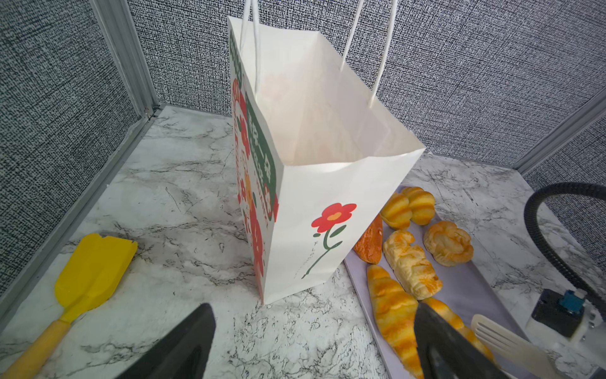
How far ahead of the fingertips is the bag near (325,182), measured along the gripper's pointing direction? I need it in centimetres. 6.1
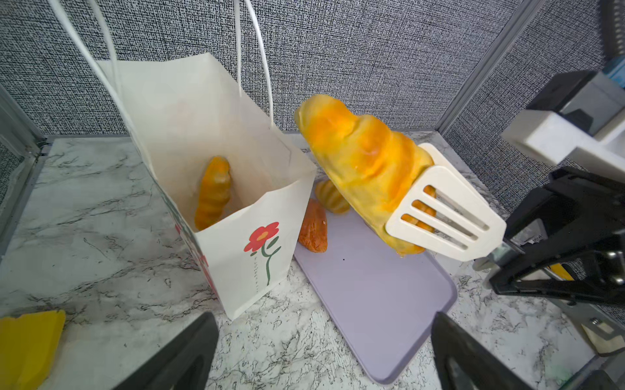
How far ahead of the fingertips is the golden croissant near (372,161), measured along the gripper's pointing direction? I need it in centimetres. 6.2
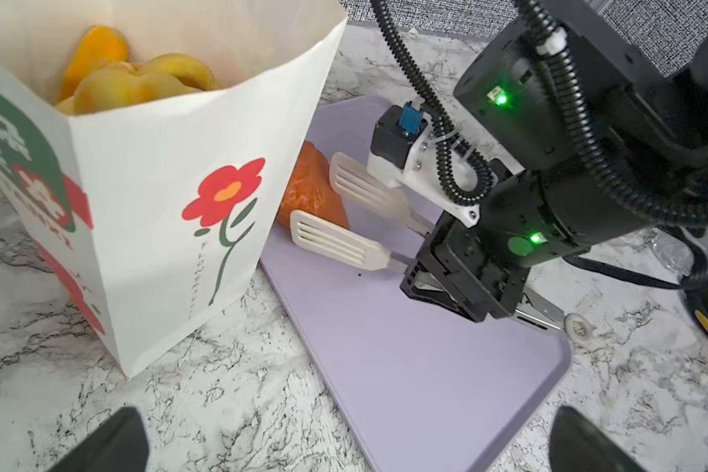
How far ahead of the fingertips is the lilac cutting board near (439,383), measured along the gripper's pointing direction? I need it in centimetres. 21.0
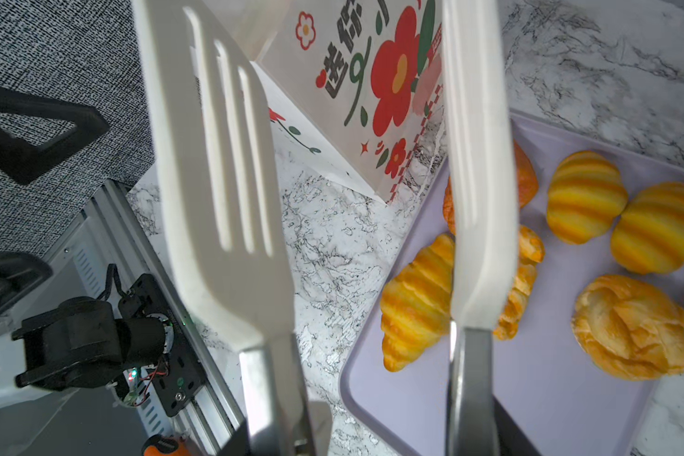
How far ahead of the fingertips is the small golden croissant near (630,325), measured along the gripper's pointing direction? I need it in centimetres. 13.7
